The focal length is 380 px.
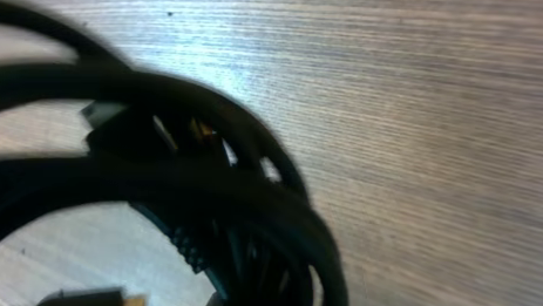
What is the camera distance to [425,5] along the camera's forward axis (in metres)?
0.192

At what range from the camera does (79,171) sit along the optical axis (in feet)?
0.243

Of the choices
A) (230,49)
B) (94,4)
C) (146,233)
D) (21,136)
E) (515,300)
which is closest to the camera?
(515,300)

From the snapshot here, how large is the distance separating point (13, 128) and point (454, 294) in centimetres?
35.5

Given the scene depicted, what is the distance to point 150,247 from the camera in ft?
0.836

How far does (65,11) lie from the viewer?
0.970 ft

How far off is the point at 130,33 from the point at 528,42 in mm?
234

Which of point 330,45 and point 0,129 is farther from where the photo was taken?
point 0,129

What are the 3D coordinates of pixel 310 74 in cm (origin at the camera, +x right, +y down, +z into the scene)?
(2.1, -4.3, 21.4)

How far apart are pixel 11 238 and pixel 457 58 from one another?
0.365 metres

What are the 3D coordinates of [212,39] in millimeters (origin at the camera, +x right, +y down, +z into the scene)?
(-37, -71, 240)

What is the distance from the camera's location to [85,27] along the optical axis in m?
0.286

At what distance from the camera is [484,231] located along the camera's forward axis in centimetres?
17.9

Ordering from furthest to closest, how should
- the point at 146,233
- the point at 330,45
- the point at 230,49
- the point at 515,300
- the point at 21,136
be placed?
the point at 21,136, the point at 146,233, the point at 230,49, the point at 330,45, the point at 515,300

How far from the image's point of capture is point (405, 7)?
0.196 metres

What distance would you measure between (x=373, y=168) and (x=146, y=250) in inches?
6.40

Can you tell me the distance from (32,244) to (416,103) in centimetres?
31.5

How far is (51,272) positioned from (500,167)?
1.058 feet

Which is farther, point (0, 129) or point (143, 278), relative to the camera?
point (0, 129)

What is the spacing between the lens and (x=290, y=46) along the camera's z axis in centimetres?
21.9

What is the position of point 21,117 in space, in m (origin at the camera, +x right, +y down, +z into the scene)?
(-0.216, -0.031, 0.315)

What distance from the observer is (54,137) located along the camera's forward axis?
0.298 meters

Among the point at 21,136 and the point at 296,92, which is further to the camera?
the point at 21,136
